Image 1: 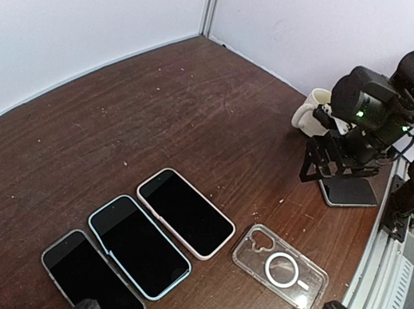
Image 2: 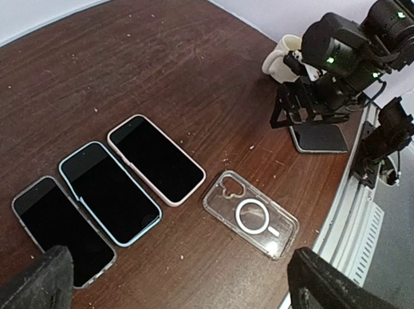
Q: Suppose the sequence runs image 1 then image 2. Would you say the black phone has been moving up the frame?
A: yes
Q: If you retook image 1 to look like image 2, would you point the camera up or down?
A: down
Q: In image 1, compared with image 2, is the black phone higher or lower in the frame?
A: lower
